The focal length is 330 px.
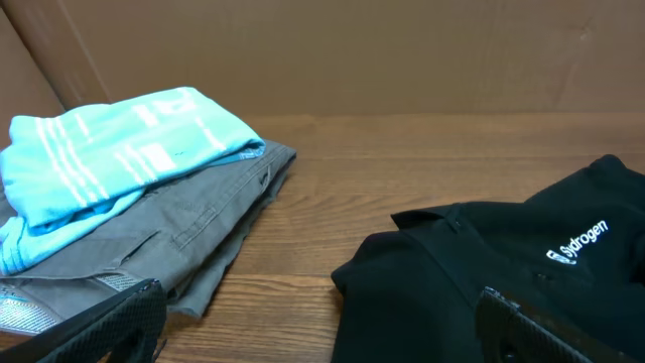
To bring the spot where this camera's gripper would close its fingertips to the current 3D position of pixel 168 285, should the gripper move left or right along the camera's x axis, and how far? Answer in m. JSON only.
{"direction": "left", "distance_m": 0.104}

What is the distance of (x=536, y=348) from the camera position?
0.07m

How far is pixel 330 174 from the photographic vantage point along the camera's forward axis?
0.44 meters

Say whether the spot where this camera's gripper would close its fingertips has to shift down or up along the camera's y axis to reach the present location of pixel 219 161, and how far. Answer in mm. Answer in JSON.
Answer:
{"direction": "up", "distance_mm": 55}

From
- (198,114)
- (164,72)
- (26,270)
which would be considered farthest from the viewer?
(164,72)

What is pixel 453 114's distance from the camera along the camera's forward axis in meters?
0.59

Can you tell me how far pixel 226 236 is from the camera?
12.13 inches

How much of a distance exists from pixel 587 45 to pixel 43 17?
2.871ft

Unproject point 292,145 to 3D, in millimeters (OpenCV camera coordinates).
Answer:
(-49, -57, 513)

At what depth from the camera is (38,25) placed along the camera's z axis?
0.53 meters

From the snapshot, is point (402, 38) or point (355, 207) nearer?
point (355, 207)

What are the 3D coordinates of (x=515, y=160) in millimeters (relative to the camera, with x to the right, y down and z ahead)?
(267, -30, 453)

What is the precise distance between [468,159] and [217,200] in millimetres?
344

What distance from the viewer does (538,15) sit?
49.4cm

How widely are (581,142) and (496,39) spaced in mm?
204

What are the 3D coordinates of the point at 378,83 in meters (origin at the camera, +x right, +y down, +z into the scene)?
(0.095, -0.172, 0.567)

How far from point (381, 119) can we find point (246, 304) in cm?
40.7

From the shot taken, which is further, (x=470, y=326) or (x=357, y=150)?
(x=357, y=150)

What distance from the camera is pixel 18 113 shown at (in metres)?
0.54

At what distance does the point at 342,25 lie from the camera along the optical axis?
514 mm

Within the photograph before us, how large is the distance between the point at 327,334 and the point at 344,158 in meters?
0.27

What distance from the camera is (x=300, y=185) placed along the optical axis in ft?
1.38

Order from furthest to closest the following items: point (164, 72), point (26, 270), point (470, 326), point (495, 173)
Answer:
point (164, 72), point (495, 173), point (26, 270), point (470, 326)

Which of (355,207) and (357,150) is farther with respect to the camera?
(357,150)

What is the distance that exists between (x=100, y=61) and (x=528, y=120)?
2.456 feet

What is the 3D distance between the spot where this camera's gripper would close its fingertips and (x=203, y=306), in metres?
0.20

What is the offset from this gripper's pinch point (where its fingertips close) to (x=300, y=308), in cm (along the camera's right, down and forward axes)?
(-1.8, 7.1, 17.8)
